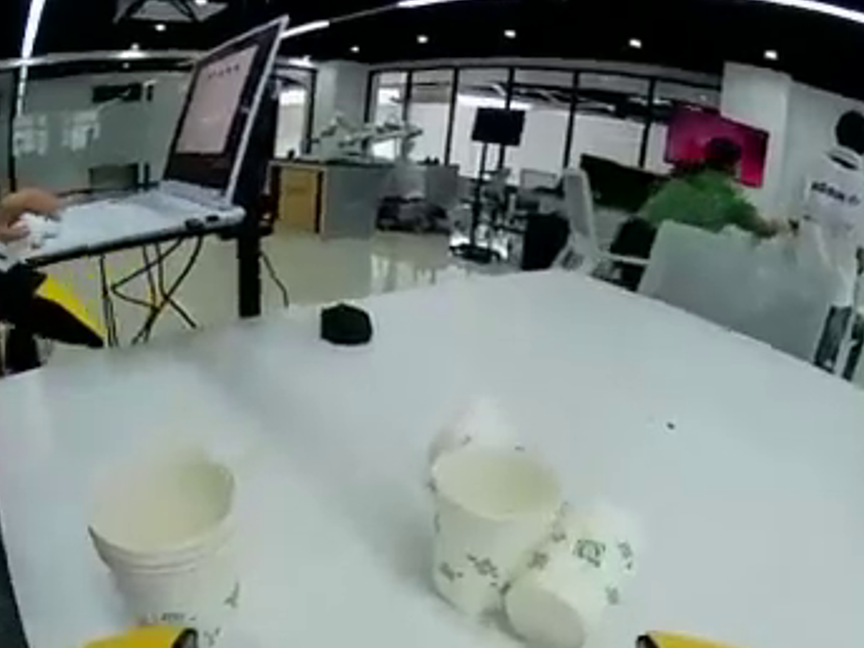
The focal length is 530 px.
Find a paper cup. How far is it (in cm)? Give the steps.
Pixel: (496, 496)
Endpoints: (435, 529), (546, 529)
Size in the image = 546 - 435 = 111 px
True size ≈ 6.0 cm
Depth = focal length × true size / size in the image = 530 × 6.0 / 111 = 28.6 cm
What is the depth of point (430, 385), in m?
0.582
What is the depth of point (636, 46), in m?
4.006
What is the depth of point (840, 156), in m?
1.559
